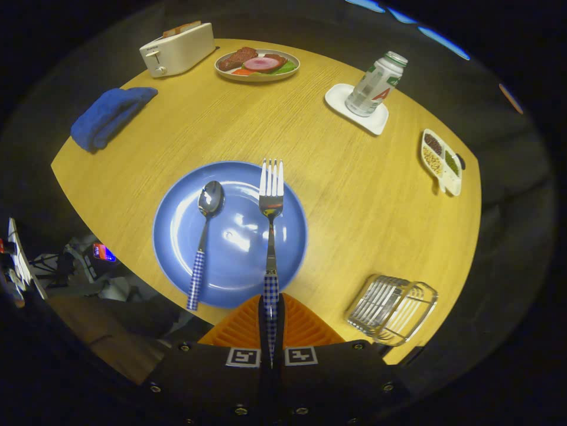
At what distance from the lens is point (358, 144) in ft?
1.080

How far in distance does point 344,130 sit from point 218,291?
38.1 cm

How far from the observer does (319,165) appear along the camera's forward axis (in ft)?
1.004

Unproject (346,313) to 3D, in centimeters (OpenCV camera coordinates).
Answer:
(10.2, 17.6, 25.2)

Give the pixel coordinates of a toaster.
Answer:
[178, 49]

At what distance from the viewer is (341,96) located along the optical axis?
0.354 metres

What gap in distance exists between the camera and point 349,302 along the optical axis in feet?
0.865

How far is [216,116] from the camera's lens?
30.6 centimetres

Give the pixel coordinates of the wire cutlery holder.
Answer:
(393,309)

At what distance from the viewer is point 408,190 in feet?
1.056

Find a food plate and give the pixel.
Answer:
[257, 63]

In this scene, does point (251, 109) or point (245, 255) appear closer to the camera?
point (245, 255)

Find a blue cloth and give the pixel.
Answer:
(110, 115)

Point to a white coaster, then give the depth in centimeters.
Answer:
(375, 123), 34.3 centimeters

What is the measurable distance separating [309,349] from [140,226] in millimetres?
304

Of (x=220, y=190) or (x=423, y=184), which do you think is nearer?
(x=220, y=190)

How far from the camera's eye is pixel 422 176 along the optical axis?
33.7 cm

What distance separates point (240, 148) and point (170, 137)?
0.141 m

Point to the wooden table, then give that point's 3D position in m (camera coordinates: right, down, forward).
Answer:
(351,195), at (0.110, -0.033, 0.302)

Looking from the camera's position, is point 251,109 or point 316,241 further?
point 251,109

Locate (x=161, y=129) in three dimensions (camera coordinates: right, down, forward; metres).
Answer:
(-0.232, -0.190, 0.288)

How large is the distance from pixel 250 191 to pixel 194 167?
0.107 meters

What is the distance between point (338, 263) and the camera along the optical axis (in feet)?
0.902
